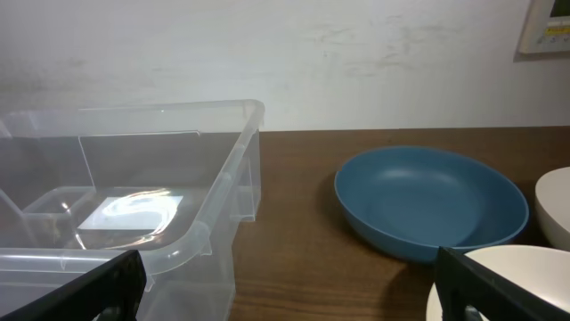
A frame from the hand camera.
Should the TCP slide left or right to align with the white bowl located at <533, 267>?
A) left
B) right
B) right
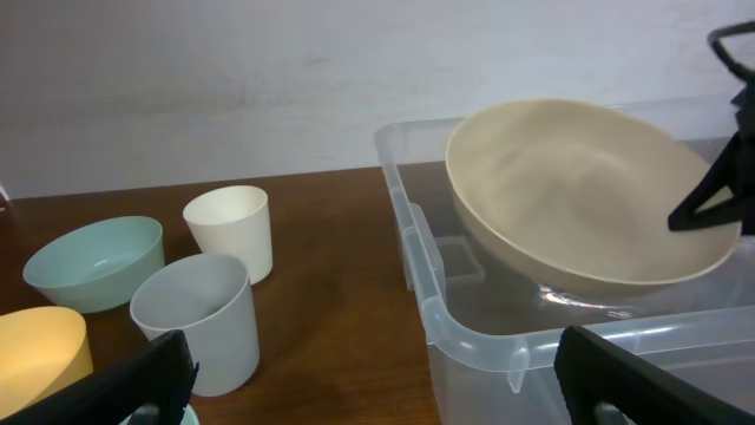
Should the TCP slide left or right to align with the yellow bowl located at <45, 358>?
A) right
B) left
B) left
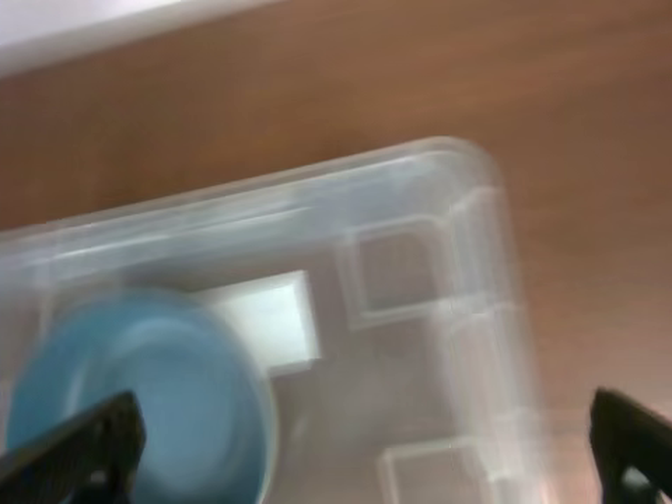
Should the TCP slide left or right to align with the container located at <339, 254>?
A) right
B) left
B) left
